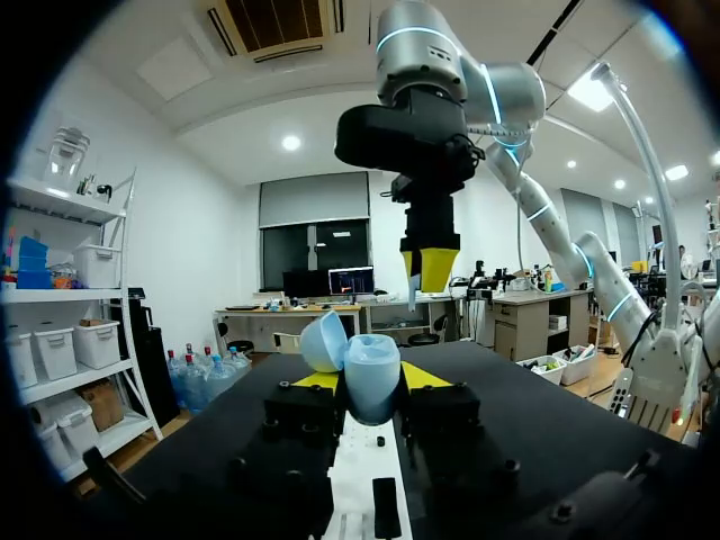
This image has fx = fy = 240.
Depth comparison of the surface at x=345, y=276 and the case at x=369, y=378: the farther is the surface at x=345, y=276.
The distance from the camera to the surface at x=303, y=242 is 3.12 m.
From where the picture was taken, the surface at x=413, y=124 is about 0.15 m away.
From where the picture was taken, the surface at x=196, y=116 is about 1.33 m away.
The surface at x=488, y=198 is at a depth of 2.93 m.
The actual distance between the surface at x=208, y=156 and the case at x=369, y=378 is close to 2.97 m.
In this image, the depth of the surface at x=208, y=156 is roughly 1.97 m.
